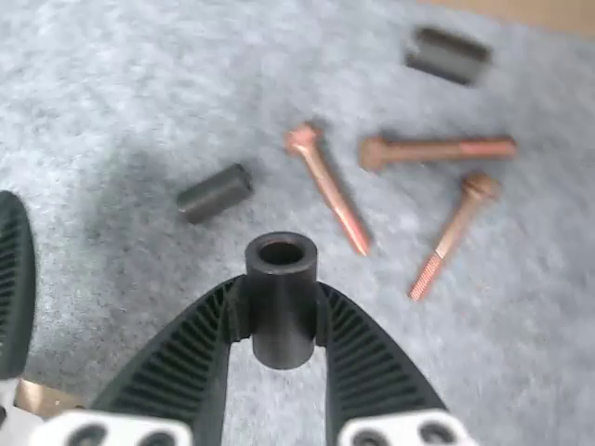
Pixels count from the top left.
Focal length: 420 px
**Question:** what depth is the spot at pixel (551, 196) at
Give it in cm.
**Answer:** Roughly 21.4 centimeters

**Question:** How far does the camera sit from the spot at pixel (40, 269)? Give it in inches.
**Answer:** Roughly 9.1 inches

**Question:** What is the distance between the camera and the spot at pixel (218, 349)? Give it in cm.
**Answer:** Roughly 9.5 centimeters

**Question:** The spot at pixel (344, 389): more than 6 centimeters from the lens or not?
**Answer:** Yes

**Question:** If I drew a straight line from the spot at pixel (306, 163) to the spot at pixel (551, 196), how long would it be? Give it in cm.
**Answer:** Roughly 12.6 centimeters

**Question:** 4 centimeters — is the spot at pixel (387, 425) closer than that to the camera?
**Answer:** No

